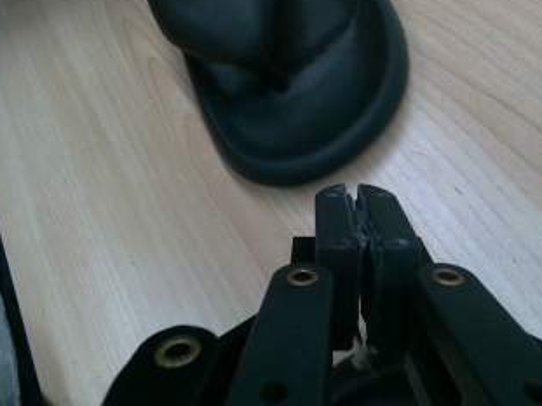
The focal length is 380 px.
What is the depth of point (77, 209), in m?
0.210
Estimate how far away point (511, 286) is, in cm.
14.8
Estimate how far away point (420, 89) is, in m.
0.190
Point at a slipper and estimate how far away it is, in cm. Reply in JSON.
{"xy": [295, 51], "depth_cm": 20.1}
